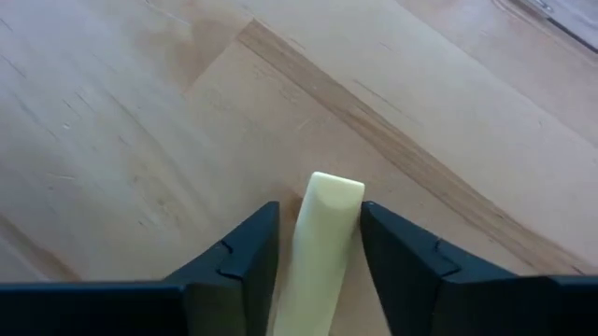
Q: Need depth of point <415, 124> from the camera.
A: Approximately 10.2 centimetres.
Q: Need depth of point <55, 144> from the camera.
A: Approximately 9.7 centimetres.
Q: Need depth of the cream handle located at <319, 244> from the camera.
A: Approximately 8.8 centimetres.
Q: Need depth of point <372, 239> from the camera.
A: Approximately 9.3 centimetres.
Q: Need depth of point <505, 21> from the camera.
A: Approximately 10.9 centimetres.
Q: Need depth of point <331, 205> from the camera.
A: Approximately 8.9 centimetres.
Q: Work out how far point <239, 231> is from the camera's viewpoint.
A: Approximately 7.9 centimetres.
